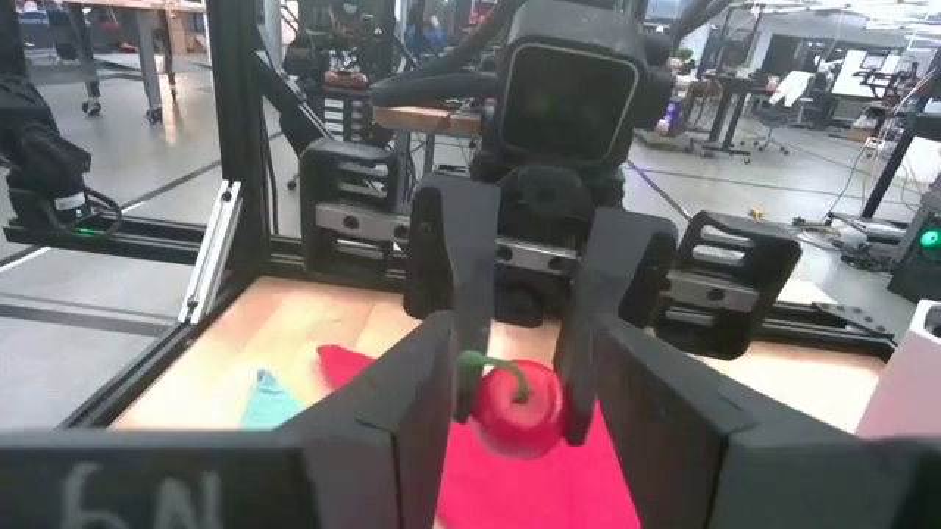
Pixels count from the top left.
Distance from the jaw tips to the cherry @ x=518, y=407 along the approach axis? (in cm) Tell me briefly. -> Approx. 0.7 cm.
Determine, in the wrist camera frame, whether the TCP must shift up or down to point straight at the cherry @ x=518, y=407. Tell me briefly. -> Down, as the camera sees it.
